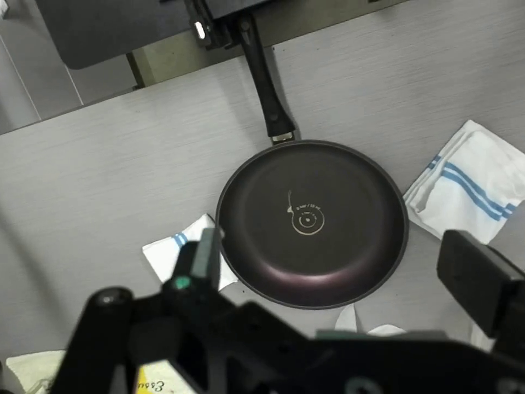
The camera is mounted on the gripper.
> Edge to edge, how wide is the cloth at column 482, row 177 in centimetres? Digits only.
18.0
> The cloth at column 482, row 177 to the round dark metal frying pan at column 311, row 216, how far in centimetres? Digits only.
27.7
